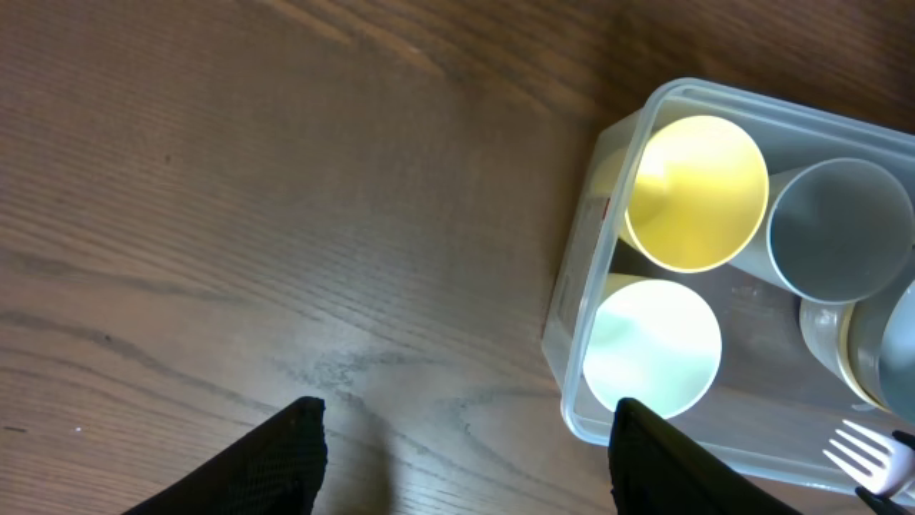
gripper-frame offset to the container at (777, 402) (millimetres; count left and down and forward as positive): (-241, 181, 197)
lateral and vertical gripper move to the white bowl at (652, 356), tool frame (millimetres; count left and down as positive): (-102, 83)
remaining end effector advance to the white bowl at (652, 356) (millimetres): 128
